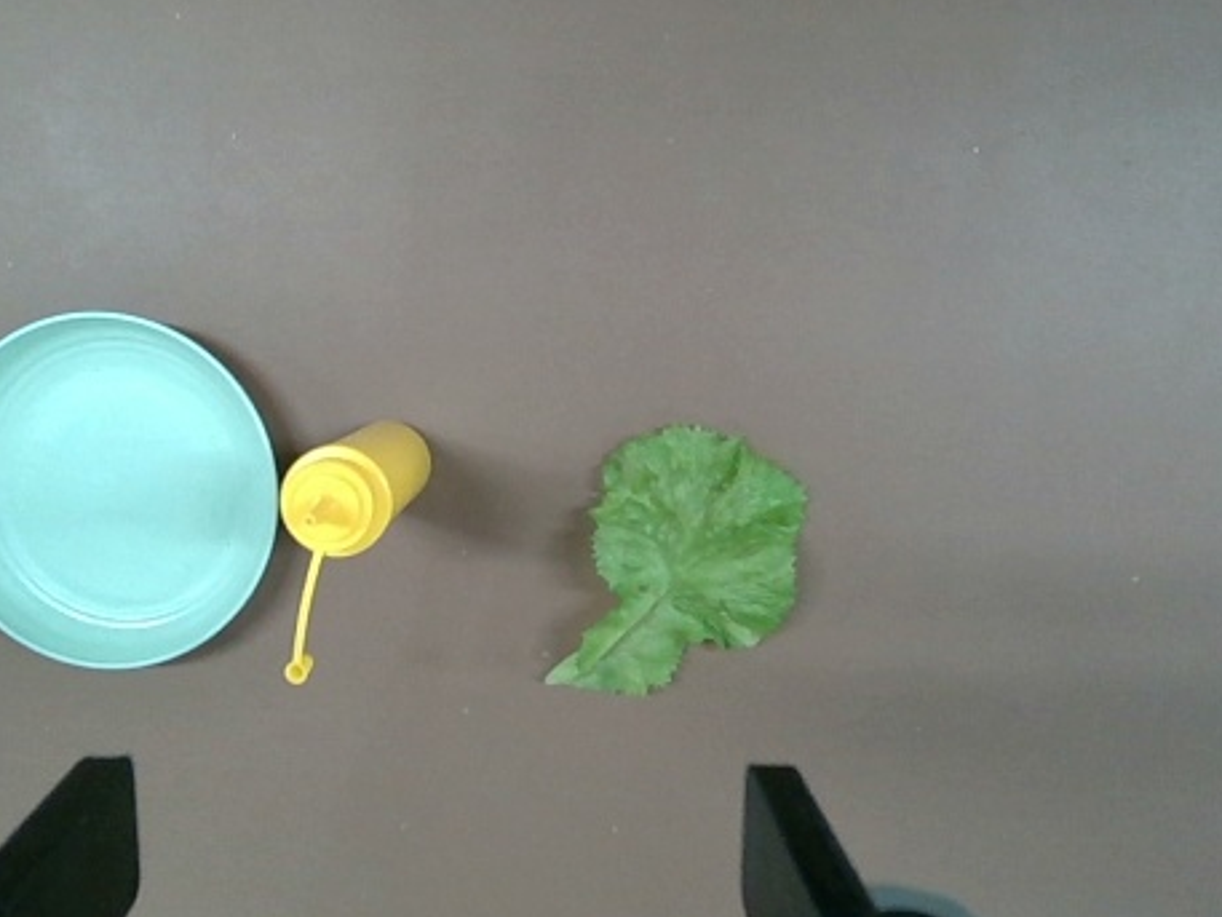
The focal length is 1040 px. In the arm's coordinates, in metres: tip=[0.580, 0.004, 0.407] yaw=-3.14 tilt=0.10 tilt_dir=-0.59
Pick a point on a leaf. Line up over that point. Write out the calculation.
Leaf: pixel (699, 514)
Going straight down, the gripper lands at: (552, 474)
Error right in the picture ≈ 0.079 m
Error up in the picture ≈ -0.020 m
Picture right, in the arm's axes = (cos(yaw), sin(yaw)) = (cos(-3.14), sin(-3.14)) = (-1.000, -0.002)
Picture up, in the arm's axes = (-sin(yaw), cos(yaw)) = (0.002, -1.000)
Move = error right × picture right + error up × picture up = 0.079 × (-1.000, -0.002) + (-0.020) × (0.002, -1.000) = (-0.079, 0.020) m
New position = tip + move = (0.580, 0.004) + (-0.079, 0.020) = (0.501, 0.024) m
Length of the move = √((-0.079)² + 0.020²) = 0.081 m
Lined up already (within 0.02 m)? 0.081 ≥ 0.02, so no
